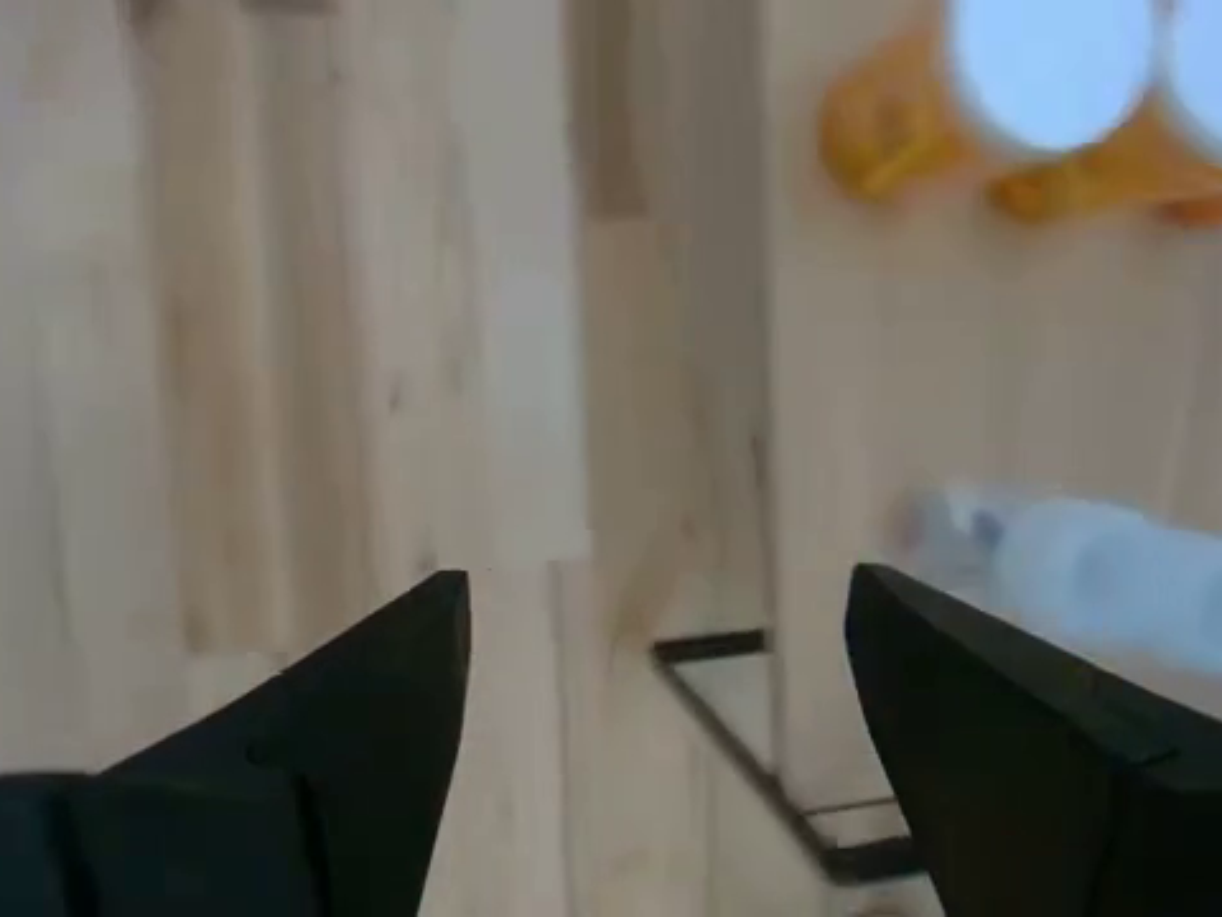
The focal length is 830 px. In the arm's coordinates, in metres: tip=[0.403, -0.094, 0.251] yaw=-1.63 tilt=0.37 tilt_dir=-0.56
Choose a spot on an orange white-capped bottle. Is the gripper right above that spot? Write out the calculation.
Orange white-capped bottle: pixel (1011, 77)
Spot straight below the gripper: (502, 488)
Gap right in the image ≈ 0.082 m
Gap up in the image ≈ 0.093 m
Image right, in the arm's axes = (cos(yaw), sin(yaw)) = (cos(-1.63), sin(-1.63)) = (-0.059, -0.998)
Image up, in the arm's axes = (-sin(yaw), cos(yaw)) = (0.998, -0.059)
Move = gap right · image right + gap up · image up = 0.082 · (-0.059, -0.998) + 0.093 · (0.998, -0.059) = (0.088, -0.087) m
Target = tip + move = (0.403, -0.094) + (0.088, -0.087) = (0.491, -0.181) m
Length of the move = √(0.088² + (-0.087)²) = 0.124 m
Lined up (within 0.02 m)? 0.124 ≥ 0.02, so no
